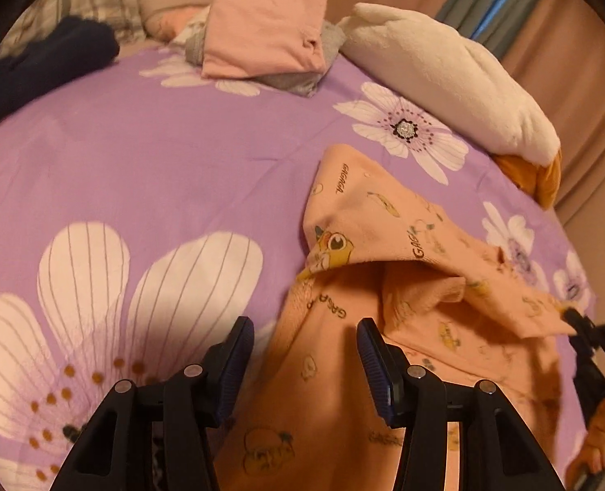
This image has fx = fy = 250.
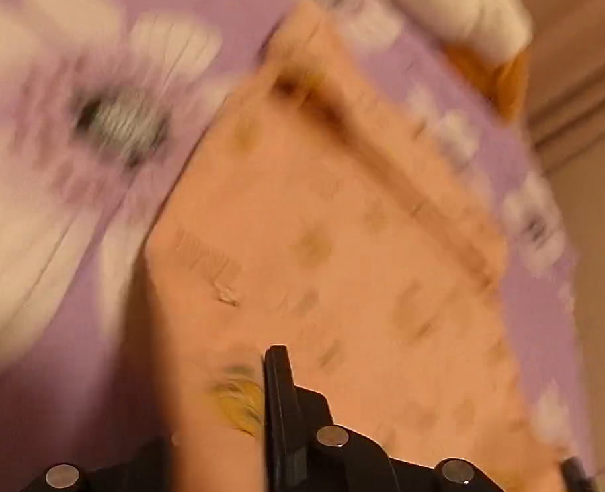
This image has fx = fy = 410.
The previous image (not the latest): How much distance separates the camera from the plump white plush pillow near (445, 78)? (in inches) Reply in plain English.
Close to 12.1 in.
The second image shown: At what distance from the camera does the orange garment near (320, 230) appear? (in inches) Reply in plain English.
Roughly 8.1 in from the viewpoint.
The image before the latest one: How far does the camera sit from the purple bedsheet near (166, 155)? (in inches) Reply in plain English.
Maybe 6.4 in.
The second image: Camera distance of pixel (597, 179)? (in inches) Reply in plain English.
Approximately 51.0 in.
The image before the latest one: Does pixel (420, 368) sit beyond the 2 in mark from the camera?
yes
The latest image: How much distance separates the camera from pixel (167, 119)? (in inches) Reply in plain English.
Close to 6.2 in.
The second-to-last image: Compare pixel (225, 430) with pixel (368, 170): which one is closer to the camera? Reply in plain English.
That would be pixel (225, 430).
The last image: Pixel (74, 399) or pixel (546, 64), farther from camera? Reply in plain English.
Pixel (546, 64) sits farther back.
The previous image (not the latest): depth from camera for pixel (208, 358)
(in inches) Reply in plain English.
Depth: 3.2 in.
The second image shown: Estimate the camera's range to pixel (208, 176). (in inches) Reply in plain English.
It's about 6.3 in away.
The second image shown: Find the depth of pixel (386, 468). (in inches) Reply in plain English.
Around 2.8 in.
